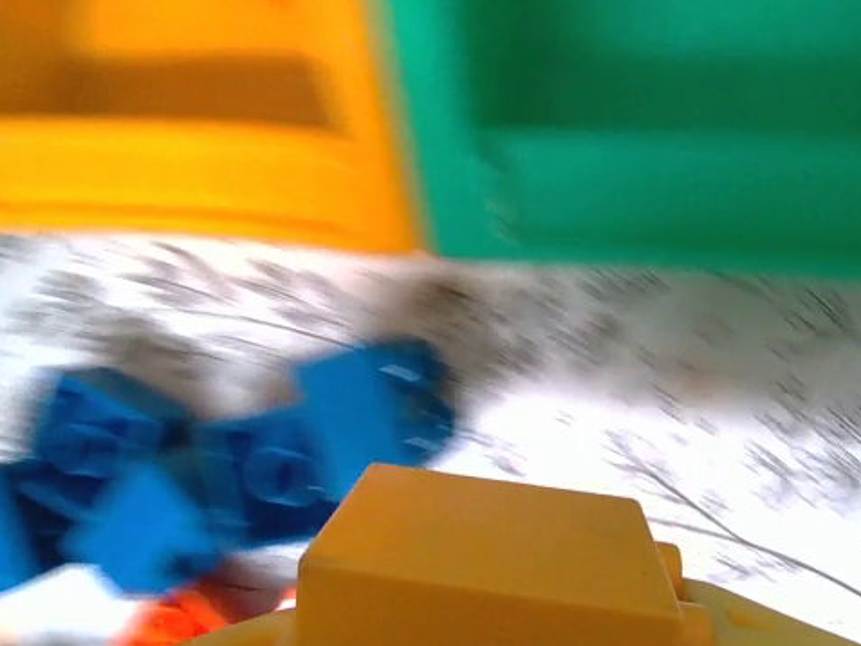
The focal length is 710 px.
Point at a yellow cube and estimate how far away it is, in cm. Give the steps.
Location: (491, 625)
Endpoints: (299, 631), (676, 642)
Apparent size = √((676 - 299)² + (642 - 631)²) = 377 px
True size ≈ 3.5 cm
Distance = focal length · true size / apparent size = 710 · 3.5 / 377 = 6.6 cm
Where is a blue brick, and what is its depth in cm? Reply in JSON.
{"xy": [374, 408], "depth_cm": 14.6}
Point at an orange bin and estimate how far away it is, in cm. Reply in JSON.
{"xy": [94, 80], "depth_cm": 18.5}
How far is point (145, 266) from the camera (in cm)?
19.1
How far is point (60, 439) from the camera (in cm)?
17.5
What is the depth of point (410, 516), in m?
0.08
